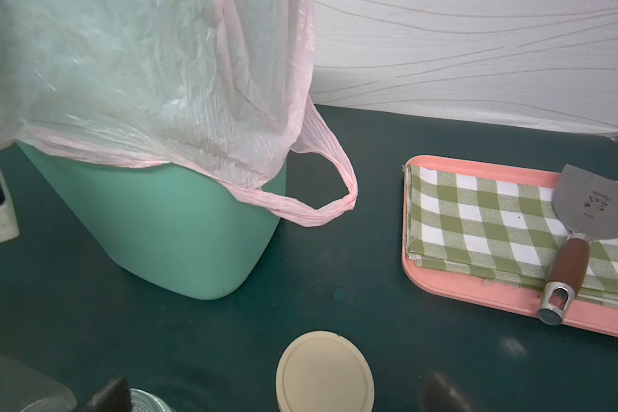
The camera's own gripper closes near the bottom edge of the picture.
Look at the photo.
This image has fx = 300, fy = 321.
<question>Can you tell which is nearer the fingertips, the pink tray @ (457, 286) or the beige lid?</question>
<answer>beige lid</answer>
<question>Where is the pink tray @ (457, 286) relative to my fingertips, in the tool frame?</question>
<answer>right by 7.5 inches; down by 4.2 inches; forward by 7.5 inches</answer>
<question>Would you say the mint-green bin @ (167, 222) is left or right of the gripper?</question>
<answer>left</answer>
